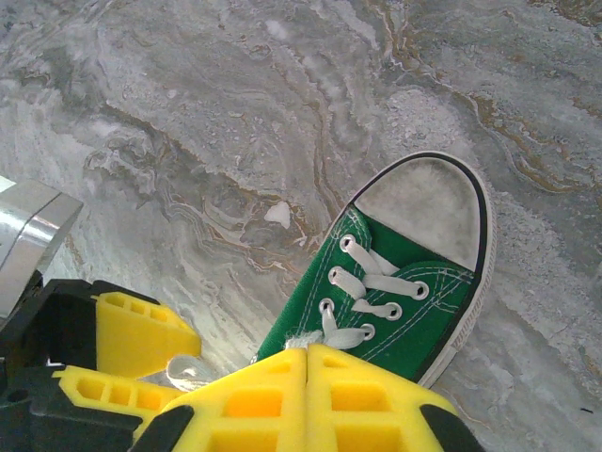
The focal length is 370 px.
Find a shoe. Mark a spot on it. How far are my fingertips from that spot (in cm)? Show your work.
Where the fingertips would meet: pixel (306, 365), depth ~ 9.3 cm
Shoe: pixel (389, 292), depth ~ 18.3 cm
Ahead = object depth - fingertip depth = 18.3 - 9.3 = 9.0 cm
Right of the fingertips ~ 4.3 cm
Down from the fingertips ~ -0.3 cm
Straight-line distance = sqrt(ahead**2 + right**2 + down**2) = sqrt(9.0**2 + 4.3**2 + (-0.3)**2) = 10.0 cm
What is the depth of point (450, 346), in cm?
18.1
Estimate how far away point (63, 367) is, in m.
0.148
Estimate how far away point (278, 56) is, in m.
0.315
